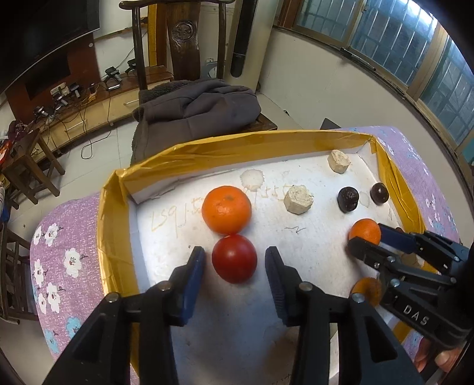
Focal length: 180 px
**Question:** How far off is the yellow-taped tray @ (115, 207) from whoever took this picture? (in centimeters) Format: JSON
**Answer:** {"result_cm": 10.0}

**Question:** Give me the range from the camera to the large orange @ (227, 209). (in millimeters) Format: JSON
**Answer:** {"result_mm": 114}

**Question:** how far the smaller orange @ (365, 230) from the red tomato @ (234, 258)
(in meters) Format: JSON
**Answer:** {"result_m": 0.122}

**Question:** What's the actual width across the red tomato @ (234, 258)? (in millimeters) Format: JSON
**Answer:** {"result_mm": 28}

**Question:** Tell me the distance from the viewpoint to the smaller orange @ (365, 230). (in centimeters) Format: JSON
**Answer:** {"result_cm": 13.2}

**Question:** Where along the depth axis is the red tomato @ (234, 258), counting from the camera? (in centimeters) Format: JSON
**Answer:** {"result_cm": 10.3}

